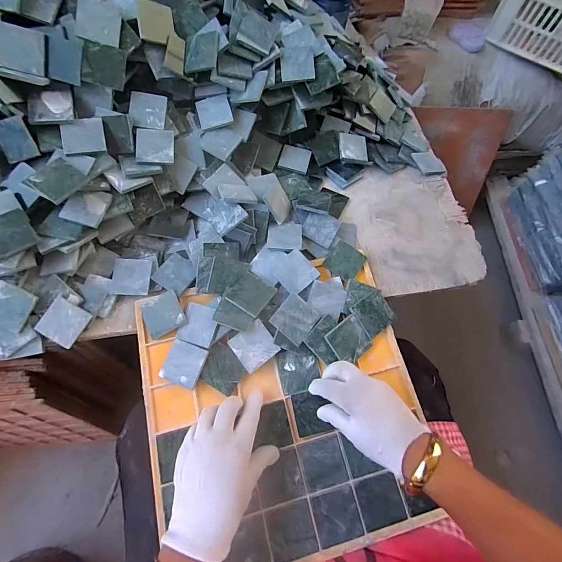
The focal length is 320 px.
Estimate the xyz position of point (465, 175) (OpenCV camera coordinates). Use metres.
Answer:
(0.572, -0.332, 0.954)

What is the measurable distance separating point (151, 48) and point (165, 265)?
299mm

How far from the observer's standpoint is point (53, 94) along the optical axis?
0.396 meters

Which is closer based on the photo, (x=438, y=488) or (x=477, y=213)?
(x=438, y=488)

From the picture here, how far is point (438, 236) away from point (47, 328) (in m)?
0.573

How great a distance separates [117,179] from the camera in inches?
16.32

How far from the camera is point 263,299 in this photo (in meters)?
0.407

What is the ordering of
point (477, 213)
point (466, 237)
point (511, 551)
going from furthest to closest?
point (477, 213) → point (466, 237) → point (511, 551)

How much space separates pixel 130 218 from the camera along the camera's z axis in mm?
447

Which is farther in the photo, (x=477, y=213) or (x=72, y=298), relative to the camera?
(x=477, y=213)

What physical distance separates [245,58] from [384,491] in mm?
586

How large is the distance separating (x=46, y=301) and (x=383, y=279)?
0.462 metres

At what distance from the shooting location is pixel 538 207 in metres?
0.898

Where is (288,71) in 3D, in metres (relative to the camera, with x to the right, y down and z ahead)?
(0.010, -0.306, 0.435)

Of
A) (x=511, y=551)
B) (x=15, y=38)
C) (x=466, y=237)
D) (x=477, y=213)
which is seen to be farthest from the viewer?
(x=477, y=213)

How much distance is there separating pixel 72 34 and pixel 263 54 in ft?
0.805

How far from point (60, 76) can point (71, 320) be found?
1.051 ft

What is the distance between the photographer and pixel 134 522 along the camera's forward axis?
1.302 feet

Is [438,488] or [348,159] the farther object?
[348,159]

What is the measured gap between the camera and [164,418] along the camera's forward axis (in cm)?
40.1

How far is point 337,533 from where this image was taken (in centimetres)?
36.6

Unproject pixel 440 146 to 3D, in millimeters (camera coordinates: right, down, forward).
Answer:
(457, -390, 878)

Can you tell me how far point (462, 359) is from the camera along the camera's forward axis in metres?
0.962
